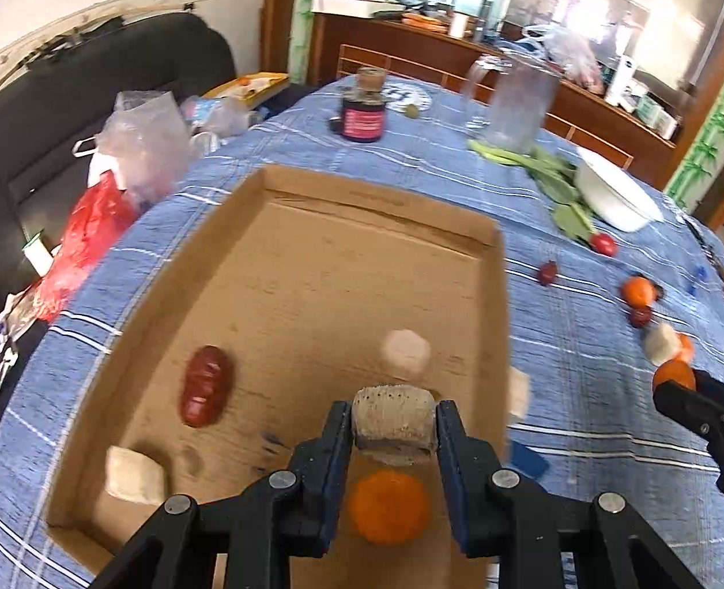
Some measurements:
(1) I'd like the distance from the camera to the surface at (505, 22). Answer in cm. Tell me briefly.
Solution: Approximately 86 centimeters.
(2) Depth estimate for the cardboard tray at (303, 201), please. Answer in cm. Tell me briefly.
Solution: Approximately 30 centimeters.
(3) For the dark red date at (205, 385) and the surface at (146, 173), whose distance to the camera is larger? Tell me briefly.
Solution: My answer is the surface at (146, 173).
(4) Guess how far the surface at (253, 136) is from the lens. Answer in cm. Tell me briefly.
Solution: Close to 37 centimeters.
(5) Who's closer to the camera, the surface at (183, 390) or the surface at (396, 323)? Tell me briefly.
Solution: The surface at (183, 390), it seems.
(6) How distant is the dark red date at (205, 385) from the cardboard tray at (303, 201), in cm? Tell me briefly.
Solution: Looks like 18 centimeters.
